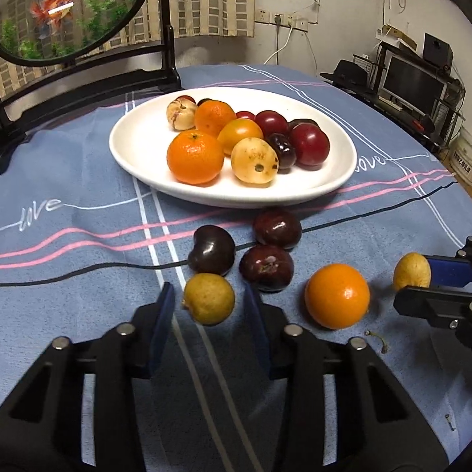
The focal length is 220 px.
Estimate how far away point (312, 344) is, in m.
0.065
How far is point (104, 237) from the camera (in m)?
0.153
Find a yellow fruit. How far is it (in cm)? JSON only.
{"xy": [209, 297], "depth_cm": 10.8}
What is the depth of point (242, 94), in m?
0.283
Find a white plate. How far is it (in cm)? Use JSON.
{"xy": [140, 136], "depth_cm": 22.4}
